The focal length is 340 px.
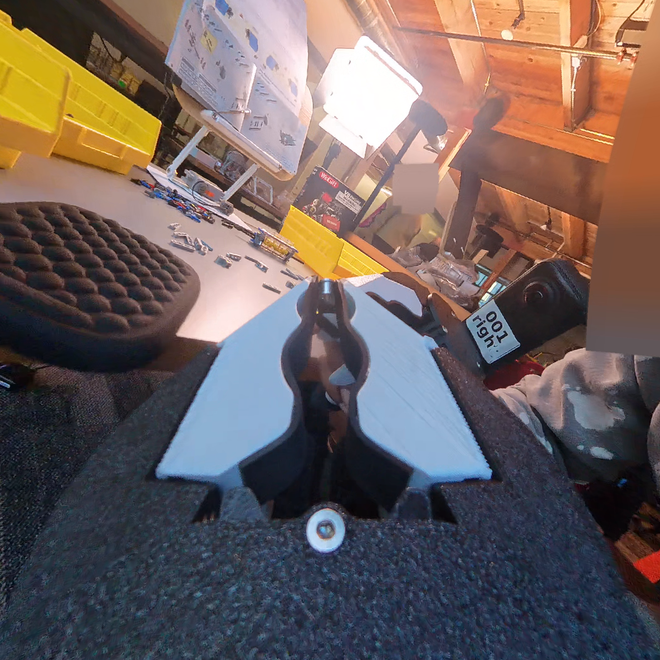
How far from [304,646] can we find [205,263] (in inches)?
15.90

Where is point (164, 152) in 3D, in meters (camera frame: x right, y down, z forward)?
(-1.119, -1.216, 2.212)

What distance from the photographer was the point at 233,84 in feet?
2.011

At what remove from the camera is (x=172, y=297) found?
22.7 cm

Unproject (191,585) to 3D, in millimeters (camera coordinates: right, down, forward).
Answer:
(-19, 35, 48)

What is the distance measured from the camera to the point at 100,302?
0.176 metres

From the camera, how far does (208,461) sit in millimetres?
67

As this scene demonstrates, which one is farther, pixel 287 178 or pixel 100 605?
pixel 287 178

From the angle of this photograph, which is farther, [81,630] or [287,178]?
[287,178]

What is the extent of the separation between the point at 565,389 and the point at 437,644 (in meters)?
0.396

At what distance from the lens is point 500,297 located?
24.1 centimetres

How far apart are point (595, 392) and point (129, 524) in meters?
0.411

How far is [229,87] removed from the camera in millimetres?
608

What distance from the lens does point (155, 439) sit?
2.81 inches

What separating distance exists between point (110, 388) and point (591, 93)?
16.389ft

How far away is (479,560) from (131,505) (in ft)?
0.189

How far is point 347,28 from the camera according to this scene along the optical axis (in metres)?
3.599

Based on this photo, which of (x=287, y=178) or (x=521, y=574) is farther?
(x=287, y=178)

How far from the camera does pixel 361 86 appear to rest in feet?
3.034

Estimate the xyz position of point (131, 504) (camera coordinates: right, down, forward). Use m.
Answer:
(-0.035, 0.030, 0.061)

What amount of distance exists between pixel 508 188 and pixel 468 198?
337.1cm
